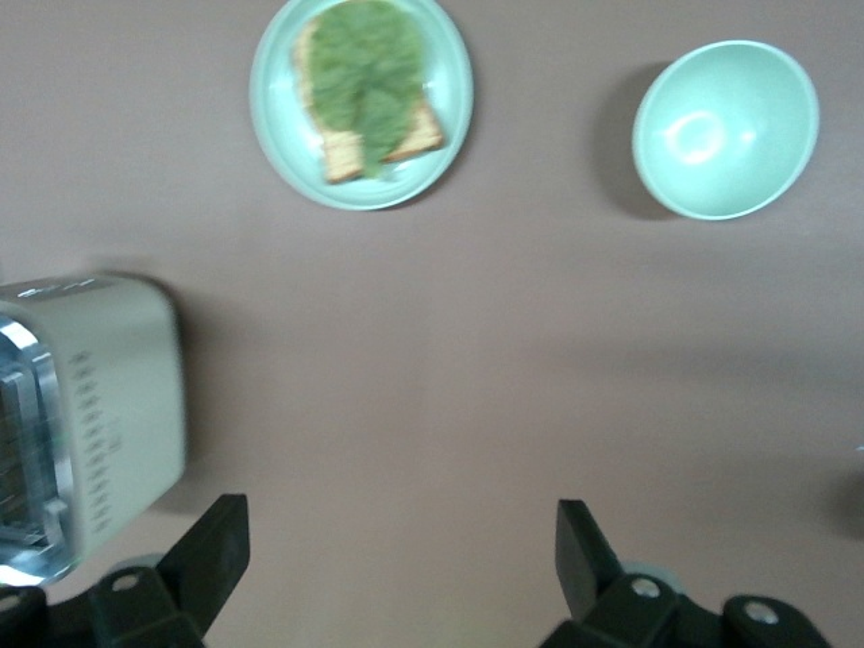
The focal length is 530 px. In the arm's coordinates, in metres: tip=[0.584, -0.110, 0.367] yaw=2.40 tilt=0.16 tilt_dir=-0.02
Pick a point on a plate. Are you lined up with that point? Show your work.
Plate: at (289, 138)
Where the gripper would land: (471, 318)
Error right in the picture ≈ -0.170 m
Error up in the picture ≈ 0.178 m
Picture right, in the arm's axes = (cos(yaw), sin(yaw)) = (cos(2.40), sin(2.40)) = (-0.737, 0.675)
Picture up, in the arm's axes = (-sin(yaw), cos(yaw)) = (-0.675, -0.737)
Move = error right × picture right + error up × picture up = -0.170 × (-0.737, 0.675) + 0.178 × (-0.675, -0.737) = (0.005, -0.246) m
New position = tip + move = (0.584, -0.110) + (0.005, -0.246) = (0.589, -0.356) m
Distance to move = √(0.005² + (-0.246)²) = 0.246 m
Lined up (within 0.02 m)? 0.246 ≥ 0.02, so no
